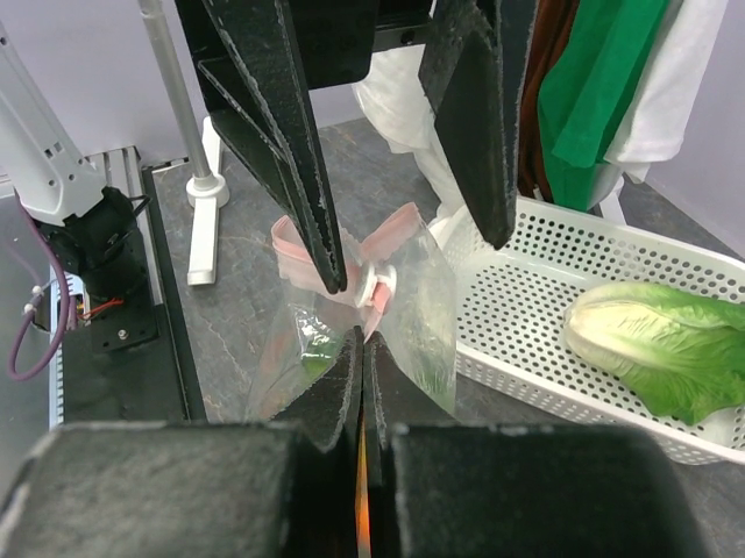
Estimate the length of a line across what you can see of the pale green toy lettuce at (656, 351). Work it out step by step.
Physical size ≈ 11.9 cm
Opposite edges: (643, 403), (672, 289)
Apparent size = sqrt((672 - 643)^2 + (403 - 289)^2) = 118 px
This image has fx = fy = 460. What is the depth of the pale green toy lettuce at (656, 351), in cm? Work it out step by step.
Depth = focal length * physical size / apparent size = 460 * 11.9 / 118 = 46.4 cm
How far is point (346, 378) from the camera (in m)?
0.103
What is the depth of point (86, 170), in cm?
43.5
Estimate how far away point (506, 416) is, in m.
0.467
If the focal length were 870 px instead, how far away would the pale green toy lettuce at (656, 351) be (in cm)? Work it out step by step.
Depth = focal length * physical size / apparent size = 870 * 11.9 / 118 = 87.7 cm
